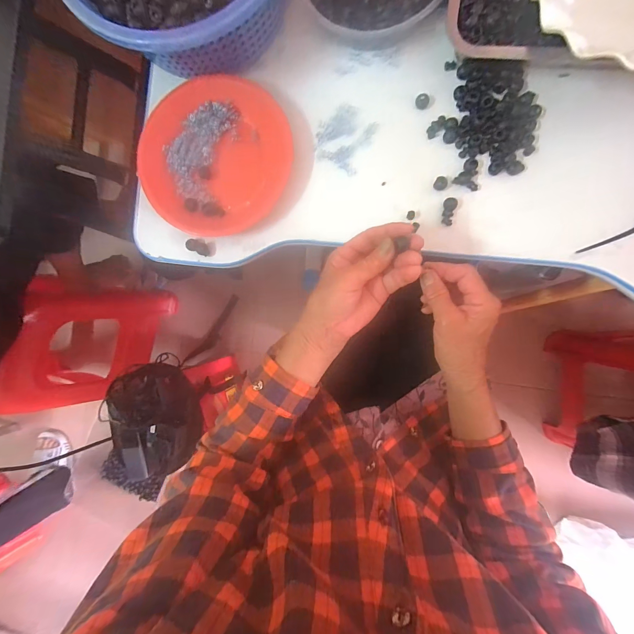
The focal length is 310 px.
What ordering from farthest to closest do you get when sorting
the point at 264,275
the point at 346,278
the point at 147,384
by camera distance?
1. the point at 264,275
2. the point at 147,384
3. the point at 346,278

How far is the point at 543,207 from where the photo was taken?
1.204 feet

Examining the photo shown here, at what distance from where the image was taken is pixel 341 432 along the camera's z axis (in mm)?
376

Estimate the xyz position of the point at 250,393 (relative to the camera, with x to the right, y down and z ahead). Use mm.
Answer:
(-75, 87, 350)

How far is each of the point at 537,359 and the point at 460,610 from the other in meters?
0.935

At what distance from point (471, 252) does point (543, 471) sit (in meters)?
1.009

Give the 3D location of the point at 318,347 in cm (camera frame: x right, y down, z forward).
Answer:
(0.2, 3.4, 33.7)

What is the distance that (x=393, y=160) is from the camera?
380 millimetres

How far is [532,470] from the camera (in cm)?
101.6

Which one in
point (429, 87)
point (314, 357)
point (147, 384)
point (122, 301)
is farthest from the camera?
point (122, 301)

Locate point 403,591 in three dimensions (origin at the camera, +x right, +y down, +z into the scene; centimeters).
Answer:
(6.0, 19.2, 21.5)

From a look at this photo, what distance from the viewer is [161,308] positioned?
3.335 ft

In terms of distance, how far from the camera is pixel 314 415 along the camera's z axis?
0.411m

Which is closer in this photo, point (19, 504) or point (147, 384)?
point (147, 384)

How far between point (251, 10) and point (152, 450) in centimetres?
79.2

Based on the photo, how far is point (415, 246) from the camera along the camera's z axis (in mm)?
304

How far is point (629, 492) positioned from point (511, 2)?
77.5 cm

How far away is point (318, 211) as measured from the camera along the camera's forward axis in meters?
0.398

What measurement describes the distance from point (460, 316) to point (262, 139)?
1.081ft

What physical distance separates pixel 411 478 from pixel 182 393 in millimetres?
562

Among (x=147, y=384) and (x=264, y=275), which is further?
(x=264, y=275)

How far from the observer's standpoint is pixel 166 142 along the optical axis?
39.9cm

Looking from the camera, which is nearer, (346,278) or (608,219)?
(346,278)
